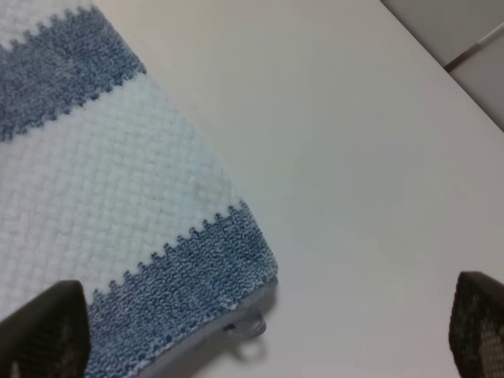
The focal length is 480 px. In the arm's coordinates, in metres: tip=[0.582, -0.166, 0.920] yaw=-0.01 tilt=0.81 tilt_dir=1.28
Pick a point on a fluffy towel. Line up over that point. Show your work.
Fluffy towel: pixel (118, 204)
Going straight down, the gripper lands at: (169, 344)
Error right in the picture: about -0.032 m
Error up in the picture: about 0.071 m
Picture right, in the arm's axes = (cos(yaw), sin(yaw)) = (cos(-0.01), sin(-0.01)) = (1.000, -0.010)
Picture up, in the arm's axes = (-sin(yaw), cos(yaw)) = (0.010, 1.000)
Move = error right * picture right + error up * picture up = -0.032 * (1.000, -0.010) + 0.071 * (0.010, 1.000) = (-0.031, 0.071) m
Target = tip + move = (0.582, -0.166) + (-0.031, 0.071) = (0.551, -0.095) m
Distance to move = sqrt((-0.031)^2 + 0.071^2) = 0.077 m
Lined up already (within 0.02 m)? 0.077 >= 0.02, so no
